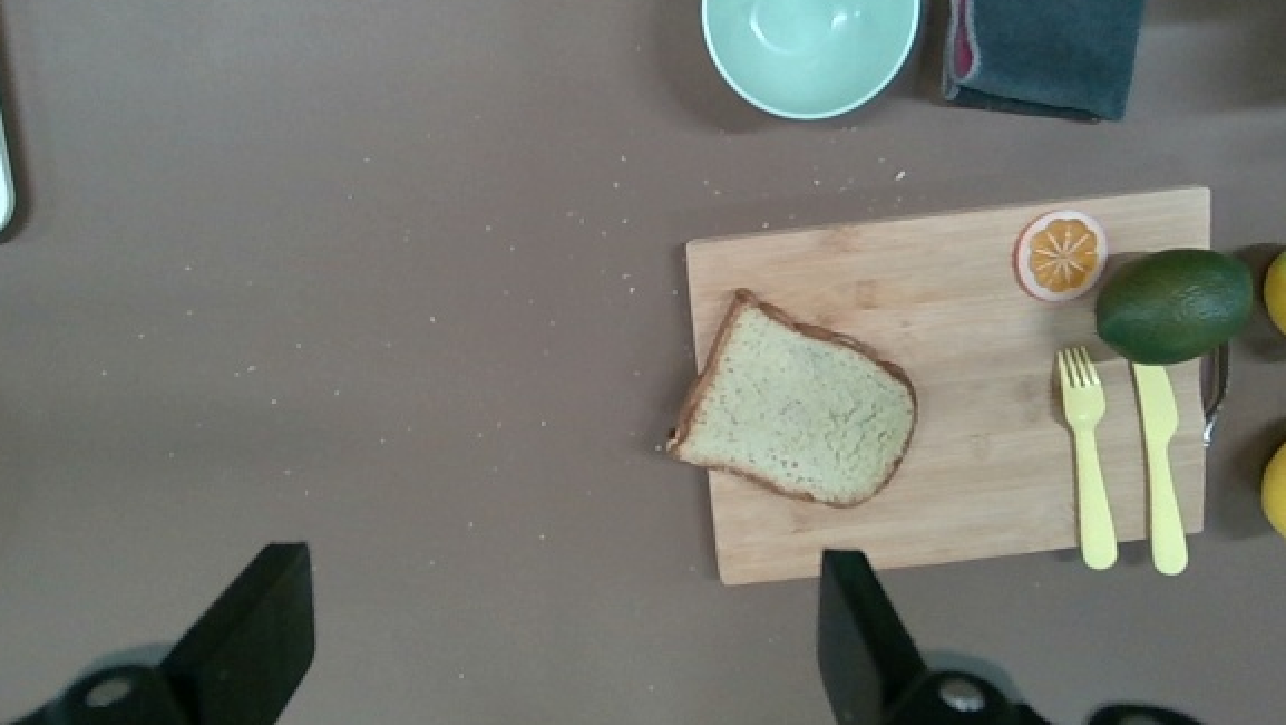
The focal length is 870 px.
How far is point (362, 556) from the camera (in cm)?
59.9
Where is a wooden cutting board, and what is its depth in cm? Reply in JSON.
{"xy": [926, 286], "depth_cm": 54.6}
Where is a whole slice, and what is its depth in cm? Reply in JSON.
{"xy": [796, 409], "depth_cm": 54.3}
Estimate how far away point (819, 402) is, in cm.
54.2
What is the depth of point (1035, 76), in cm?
50.1
